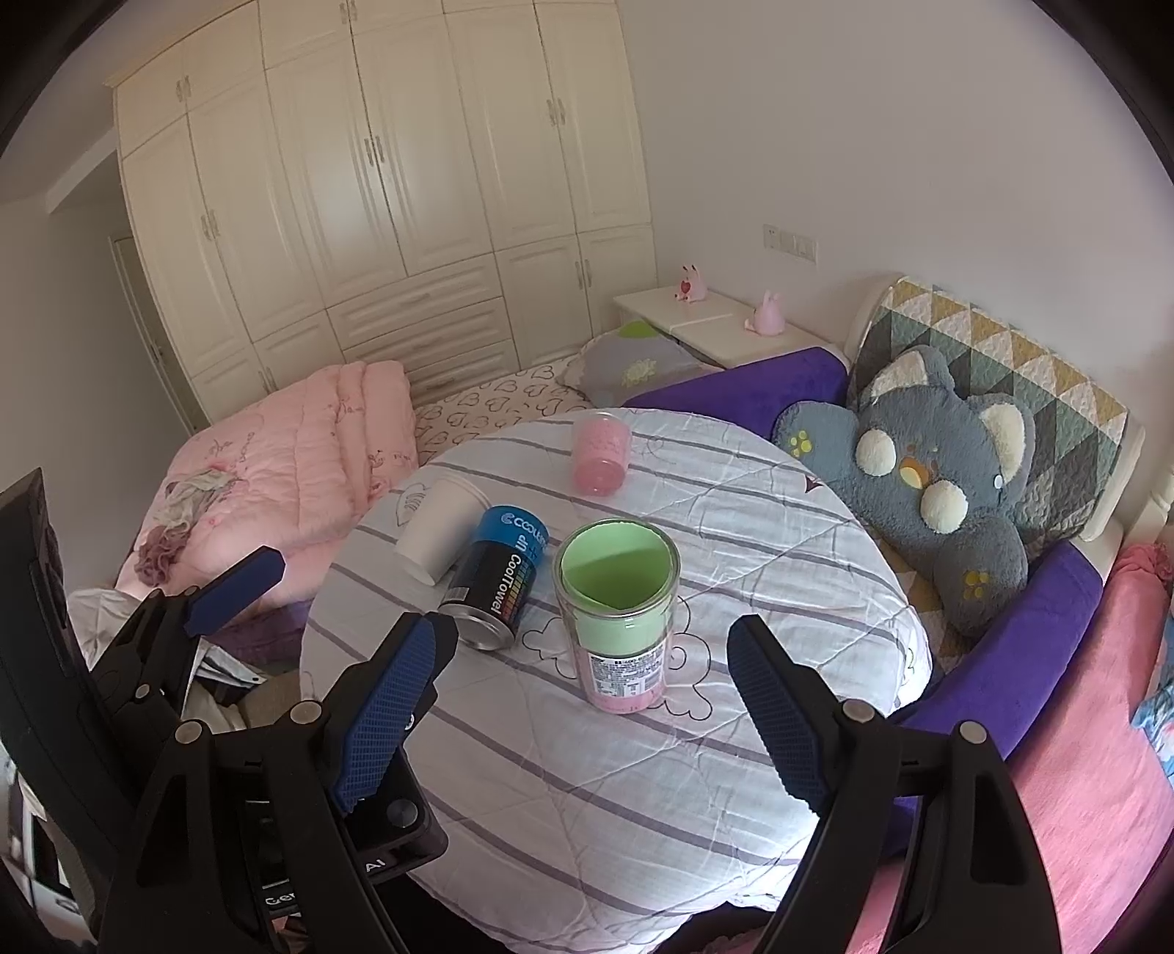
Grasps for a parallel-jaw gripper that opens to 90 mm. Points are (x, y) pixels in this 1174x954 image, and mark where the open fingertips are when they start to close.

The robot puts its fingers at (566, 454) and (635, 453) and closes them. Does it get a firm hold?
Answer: Yes

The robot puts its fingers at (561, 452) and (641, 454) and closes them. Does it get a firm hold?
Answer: Yes

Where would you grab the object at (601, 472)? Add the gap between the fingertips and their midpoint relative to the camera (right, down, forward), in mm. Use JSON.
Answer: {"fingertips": [[563, 456], [638, 455]], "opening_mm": 80, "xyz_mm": [22, -50, 467]}

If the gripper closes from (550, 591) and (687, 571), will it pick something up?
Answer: Yes

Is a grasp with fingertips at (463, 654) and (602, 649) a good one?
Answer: No

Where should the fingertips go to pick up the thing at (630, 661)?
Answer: [[544, 606], [696, 586]]

